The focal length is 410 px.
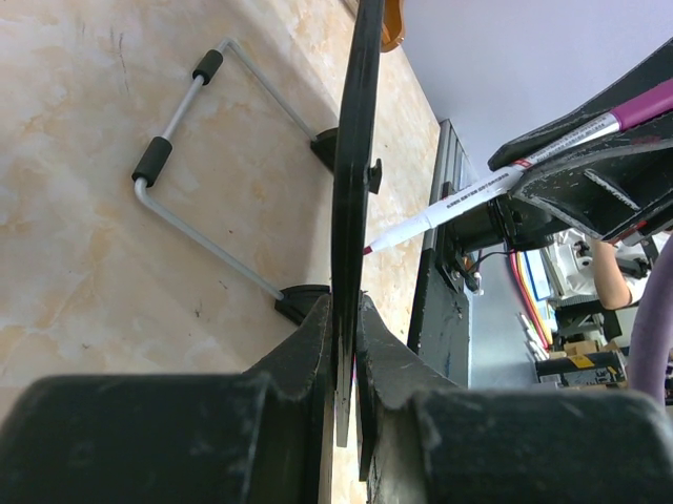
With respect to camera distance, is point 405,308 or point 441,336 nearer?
point 405,308

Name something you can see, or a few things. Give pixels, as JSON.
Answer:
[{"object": "wire stand", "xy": [154, 161]}]

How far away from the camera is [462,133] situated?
0.801 metres

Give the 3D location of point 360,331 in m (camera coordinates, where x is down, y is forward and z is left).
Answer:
(0.020, 0.105, -0.005)

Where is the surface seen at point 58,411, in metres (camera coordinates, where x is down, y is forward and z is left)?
(0.013, 0.033, 0.023)

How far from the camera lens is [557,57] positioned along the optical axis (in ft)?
2.223

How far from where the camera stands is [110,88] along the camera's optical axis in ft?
0.642

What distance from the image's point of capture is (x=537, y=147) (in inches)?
7.43

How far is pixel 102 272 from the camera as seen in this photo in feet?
0.556

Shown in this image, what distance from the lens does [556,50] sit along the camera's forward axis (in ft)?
2.205

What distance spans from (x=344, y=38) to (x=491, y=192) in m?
0.364

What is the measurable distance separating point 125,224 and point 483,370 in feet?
1.635

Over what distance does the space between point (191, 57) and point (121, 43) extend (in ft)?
0.156

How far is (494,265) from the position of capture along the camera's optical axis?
2.604 ft

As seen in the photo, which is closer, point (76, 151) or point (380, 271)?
point (76, 151)

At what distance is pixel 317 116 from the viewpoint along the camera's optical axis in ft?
1.186

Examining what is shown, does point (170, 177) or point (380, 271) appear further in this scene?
point (380, 271)

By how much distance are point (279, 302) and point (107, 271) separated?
0.333ft
